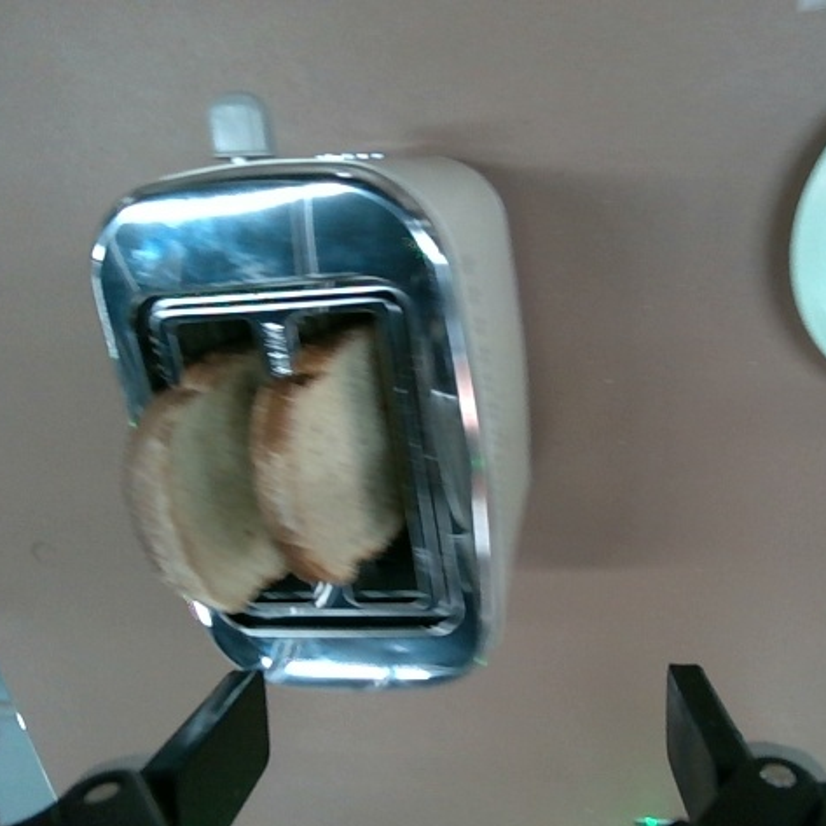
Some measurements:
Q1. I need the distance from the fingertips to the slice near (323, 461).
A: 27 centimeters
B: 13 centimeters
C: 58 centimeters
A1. B

